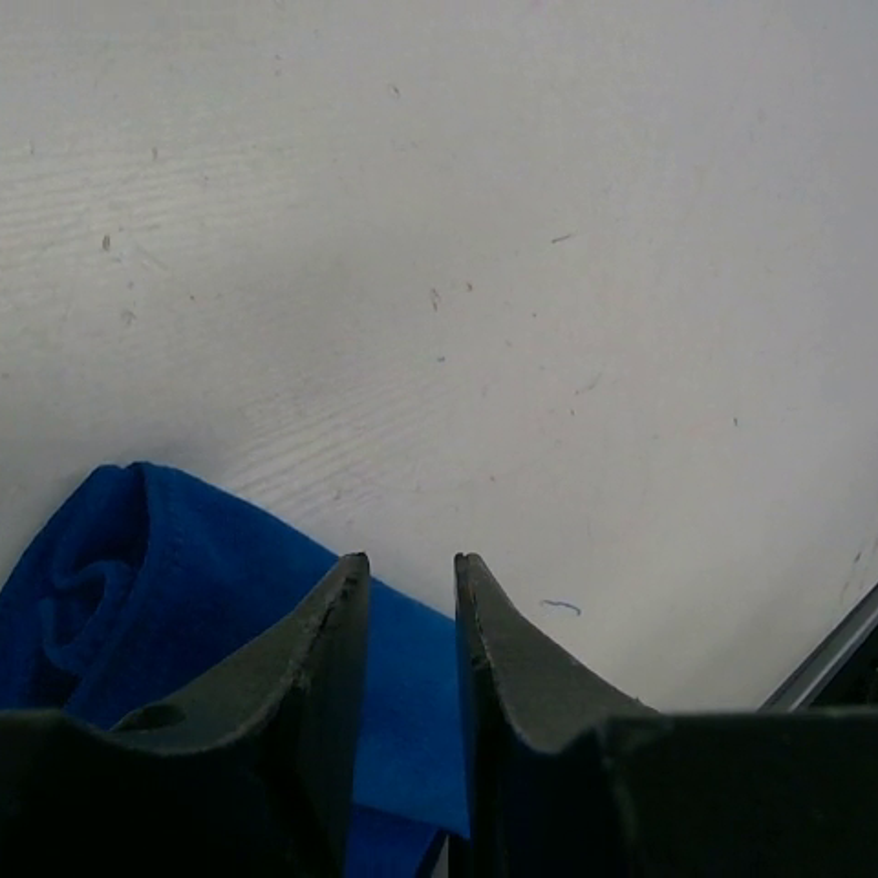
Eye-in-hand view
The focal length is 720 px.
Is the arm lined up on the blue towel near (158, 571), give or take 3 centimeters? (Y/N)

N

What's the forward offset of the blue towel from the fingertips along the tool axis? Reply in plain English.

Projected onto the approach axis, the distance from the fingertips to the blue towel comes to 0.7 centimeters.

